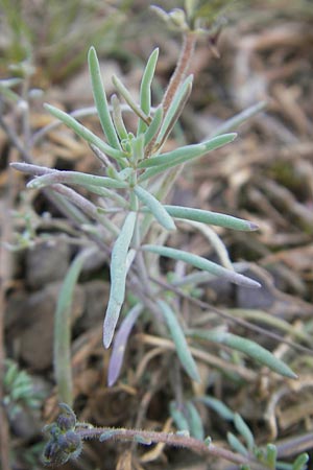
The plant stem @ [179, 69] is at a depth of thirteen centimetres.
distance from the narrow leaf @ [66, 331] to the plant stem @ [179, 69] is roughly five centimetres
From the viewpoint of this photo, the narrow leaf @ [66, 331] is fourteen centimetres away.
